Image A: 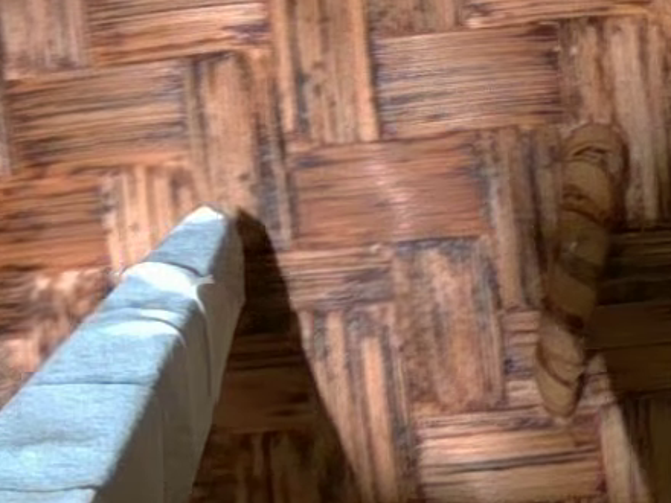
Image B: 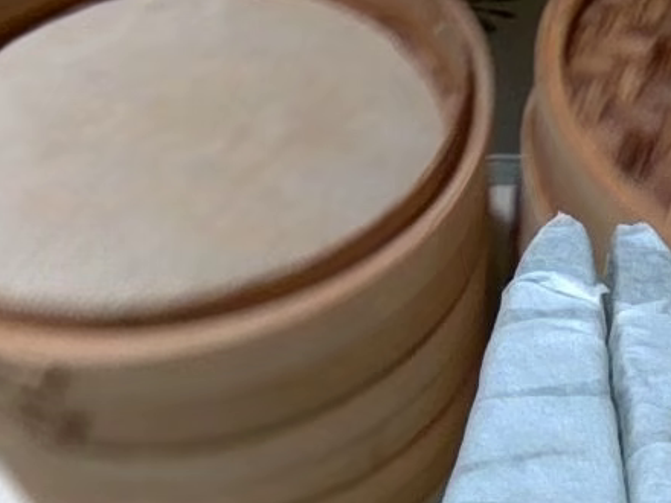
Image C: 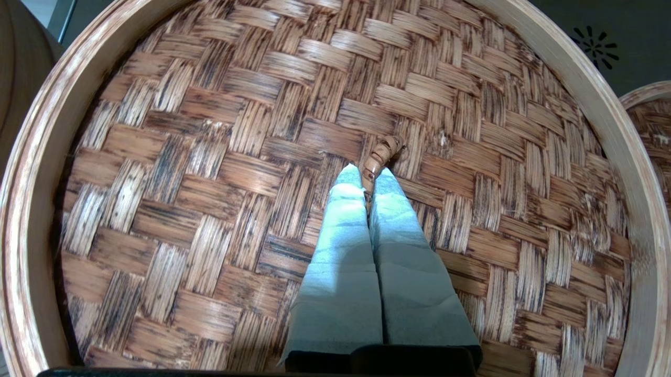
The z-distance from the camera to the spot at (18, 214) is 12 centimetres.
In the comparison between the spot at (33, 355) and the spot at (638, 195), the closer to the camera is the spot at (33, 355).
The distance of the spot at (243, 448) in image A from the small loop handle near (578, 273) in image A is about 5 centimetres.
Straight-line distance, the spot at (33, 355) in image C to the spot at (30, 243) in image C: 4 centimetres.
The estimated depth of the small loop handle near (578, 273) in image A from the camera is 13 centimetres.
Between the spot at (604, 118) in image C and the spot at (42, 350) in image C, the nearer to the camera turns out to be the spot at (42, 350) in image C.
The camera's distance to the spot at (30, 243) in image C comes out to 12 centimetres.
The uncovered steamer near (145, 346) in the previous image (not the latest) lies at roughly 35 centimetres from the camera.
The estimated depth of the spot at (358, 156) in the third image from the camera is 15 centimetres.
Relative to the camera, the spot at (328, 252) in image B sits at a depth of 36 centimetres.
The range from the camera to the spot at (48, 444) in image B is 41 centimetres.
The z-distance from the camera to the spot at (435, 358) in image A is 14 centimetres.
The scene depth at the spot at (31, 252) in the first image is 15 centimetres.
